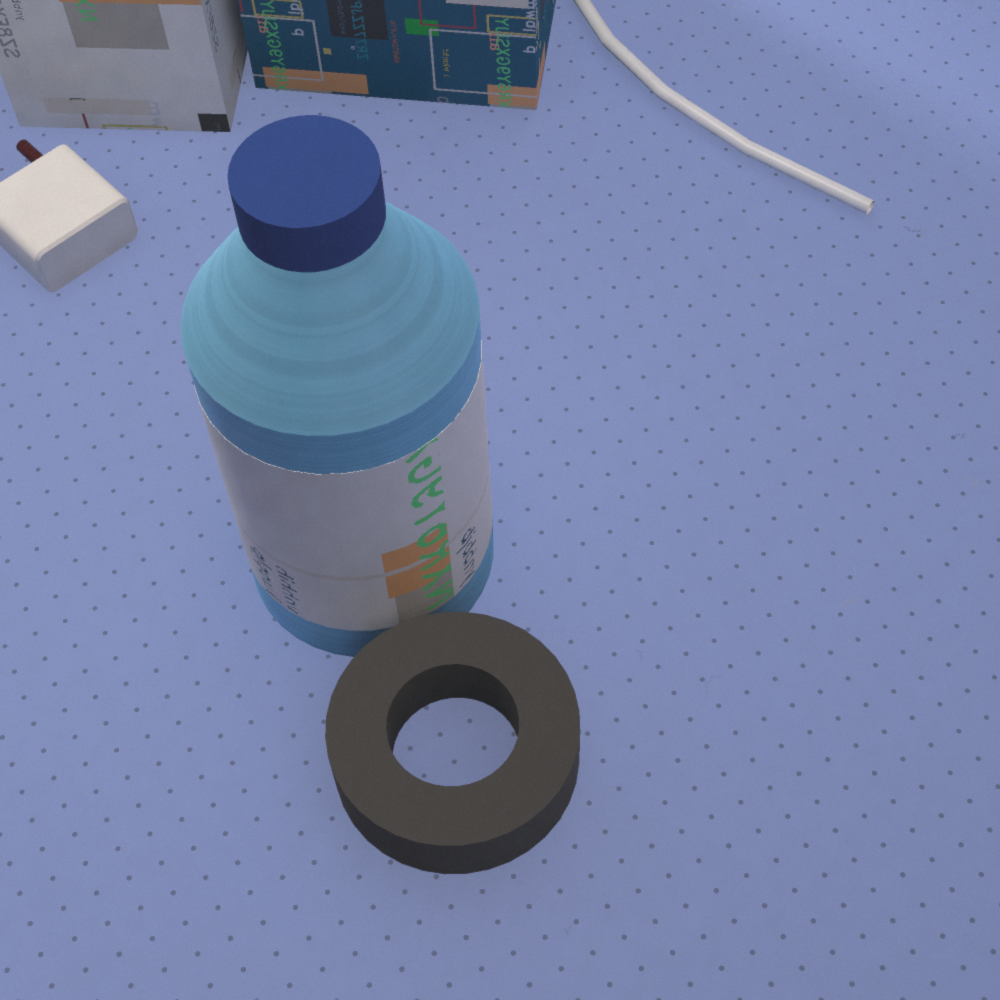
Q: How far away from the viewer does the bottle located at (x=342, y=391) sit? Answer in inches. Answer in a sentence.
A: Seen from the camera, the bottle located at (x=342, y=391) lies at a depth of 13 in.
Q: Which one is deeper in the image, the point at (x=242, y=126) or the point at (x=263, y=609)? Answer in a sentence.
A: Of the pair the point at (x=263, y=609) and the point at (x=242, y=126), the one farther out is the point at (x=242, y=126).
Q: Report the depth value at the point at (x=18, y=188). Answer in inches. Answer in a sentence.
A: In camera coordinates, the point at (x=18, y=188) has a depth of 19 in.
